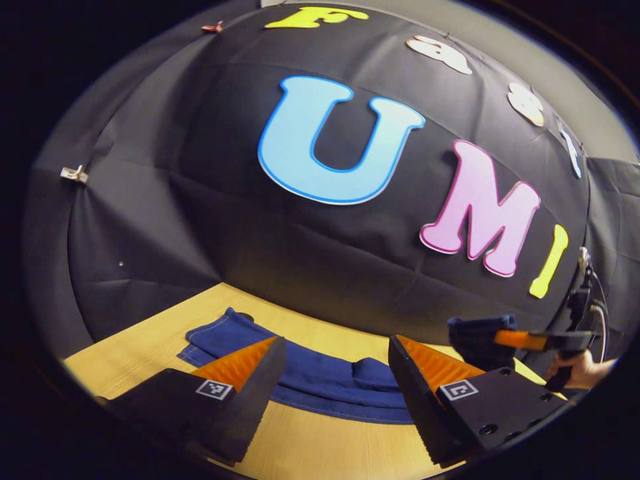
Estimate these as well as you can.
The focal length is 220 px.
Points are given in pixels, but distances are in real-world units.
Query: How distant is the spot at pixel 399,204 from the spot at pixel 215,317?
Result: Approximately 47.5 cm.
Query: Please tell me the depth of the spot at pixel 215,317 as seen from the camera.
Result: Approximately 40.1 cm.
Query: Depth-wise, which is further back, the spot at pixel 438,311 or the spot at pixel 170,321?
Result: The spot at pixel 438,311.
